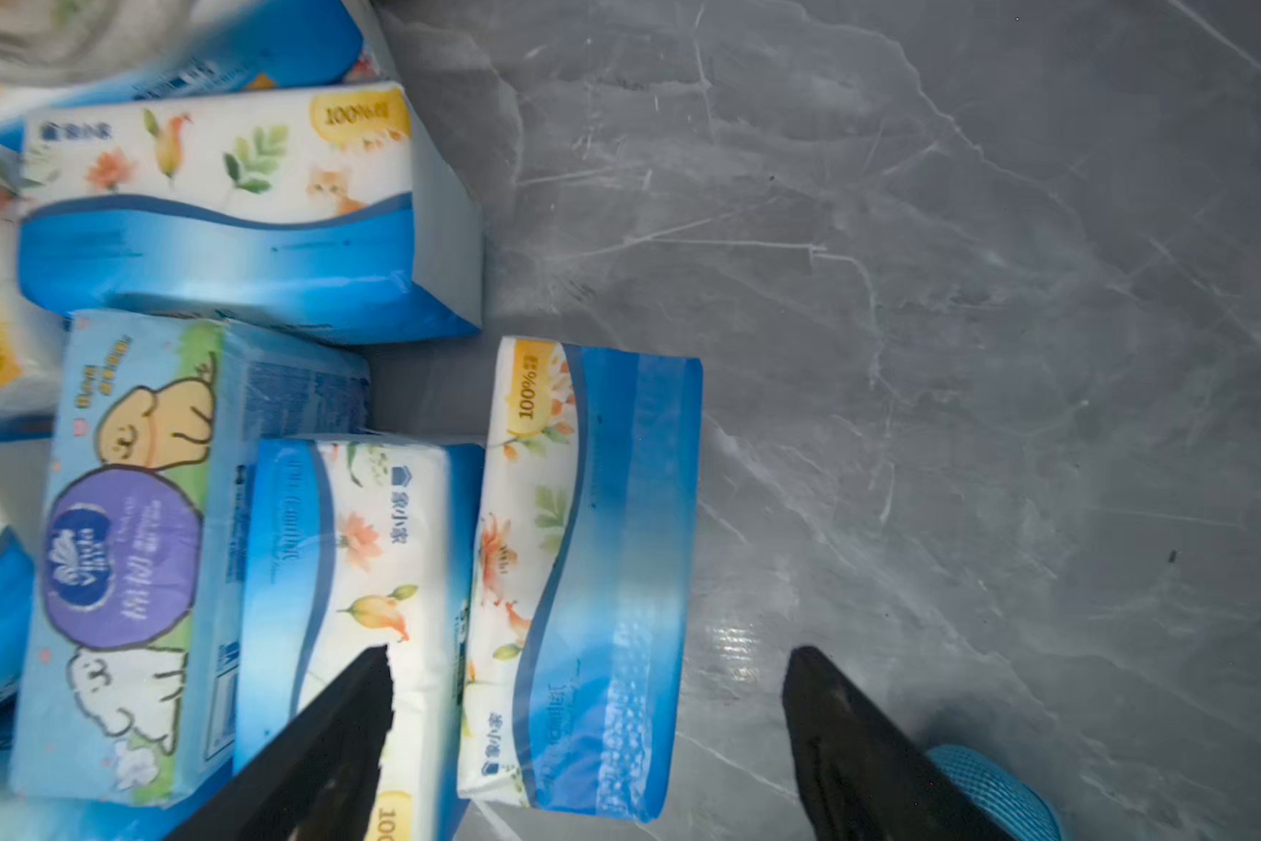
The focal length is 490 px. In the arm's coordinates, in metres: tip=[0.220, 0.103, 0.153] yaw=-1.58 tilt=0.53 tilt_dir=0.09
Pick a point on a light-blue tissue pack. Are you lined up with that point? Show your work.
Light-blue tissue pack: pixel (592, 454)
Going straight down, the gripper lands at: (602, 592)
Offset right in the image ≈ -0.003 m
Offset up in the image ≈ 0.039 m
Image right, in the arm's axes = (cos(yaw), sin(yaw)) = (cos(-1.58), sin(-1.58)) = (-0.009, -1.000)
Image up, in the arm's axes = (-sin(yaw), cos(yaw)) = (1.000, -0.009)
Move = offset right · image right + offset up · image up = -0.003 · (-0.009, -1.000) + 0.039 · (1.000, -0.009) = (0.039, 0.003) m
New position = tip + move = (0.220, 0.103) + (0.039, 0.003) = (0.259, 0.106) m
Length of the move = √(0.039² + 0.003²) = 0.039 m
Lined up (within 0.02 m)? 0.039 ≥ 0.02, so no
